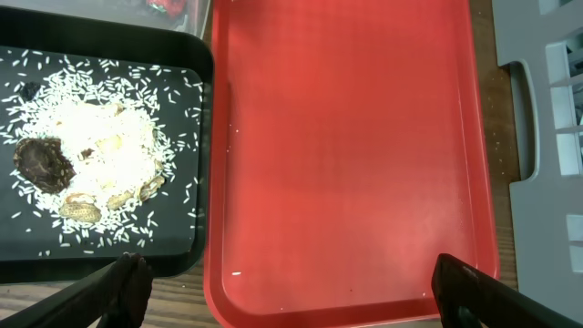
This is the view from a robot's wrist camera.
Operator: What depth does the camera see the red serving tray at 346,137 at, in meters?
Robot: 0.301 m
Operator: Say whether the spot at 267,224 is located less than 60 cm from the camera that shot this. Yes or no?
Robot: yes
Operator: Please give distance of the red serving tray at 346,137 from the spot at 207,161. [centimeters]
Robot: 14.2 cm
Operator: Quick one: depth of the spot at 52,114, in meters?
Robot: 0.233 m
